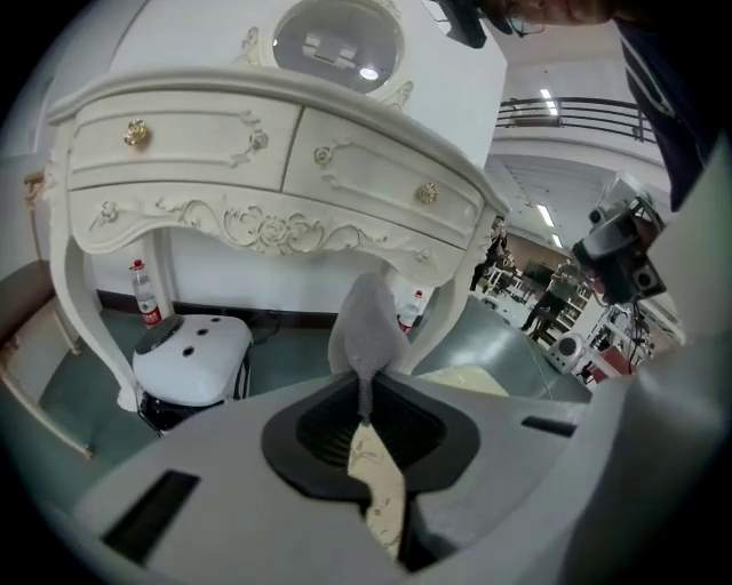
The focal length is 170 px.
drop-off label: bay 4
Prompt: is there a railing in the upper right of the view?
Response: Yes, a dark railing runs along the upper level there.

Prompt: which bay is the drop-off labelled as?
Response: The drop-off is labelled bay 4.

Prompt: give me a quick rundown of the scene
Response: A cream carved dressing table with an oval mirror stands against a white wall, with a white rounded object and red-capped bottles on the floor beneath it. Part of the gripper fills the foreground, and a large room with people and equipment opens up on the right. Someone is leaning in at the top right corner.

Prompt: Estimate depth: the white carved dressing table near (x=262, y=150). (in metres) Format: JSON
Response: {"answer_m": 0.160}

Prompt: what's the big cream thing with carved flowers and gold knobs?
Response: It's a dressing table with drawers.

